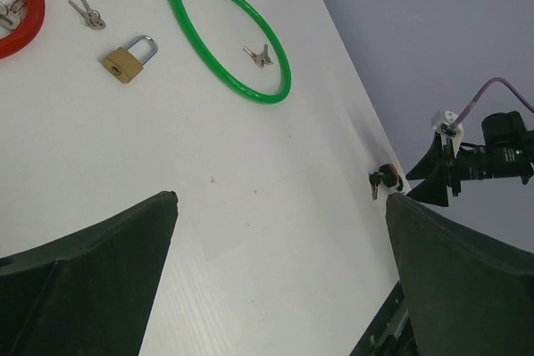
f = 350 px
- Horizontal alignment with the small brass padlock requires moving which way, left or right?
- With respect to the fingers, the small brass padlock is located on the left.
